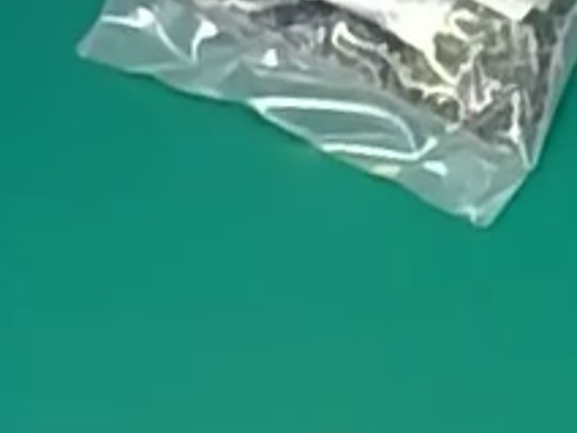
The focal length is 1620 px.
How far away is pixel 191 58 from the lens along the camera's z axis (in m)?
0.455

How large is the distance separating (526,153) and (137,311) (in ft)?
0.397

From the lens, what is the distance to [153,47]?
1.504ft

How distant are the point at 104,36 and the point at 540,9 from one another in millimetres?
124

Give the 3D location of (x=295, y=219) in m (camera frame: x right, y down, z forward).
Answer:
(0.002, 0.001, 0.441)

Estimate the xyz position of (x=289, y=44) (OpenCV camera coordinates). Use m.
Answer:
(0.000, -0.048, 0.455)

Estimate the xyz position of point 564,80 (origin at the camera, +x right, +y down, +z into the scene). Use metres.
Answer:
(0.077, -0.038, 0.456)

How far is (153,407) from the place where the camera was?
46.7cm

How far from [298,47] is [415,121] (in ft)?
0.131

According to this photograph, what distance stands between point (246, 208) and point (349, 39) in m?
0.056

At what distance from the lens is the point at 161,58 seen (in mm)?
457

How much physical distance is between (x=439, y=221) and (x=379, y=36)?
0.060m

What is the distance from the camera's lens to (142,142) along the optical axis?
0.465 meters

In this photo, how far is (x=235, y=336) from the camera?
1.472 feet

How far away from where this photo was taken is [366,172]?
0.440 meters

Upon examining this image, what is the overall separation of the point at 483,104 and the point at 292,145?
0.053m

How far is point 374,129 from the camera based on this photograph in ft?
1.449

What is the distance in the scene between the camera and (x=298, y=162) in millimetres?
443
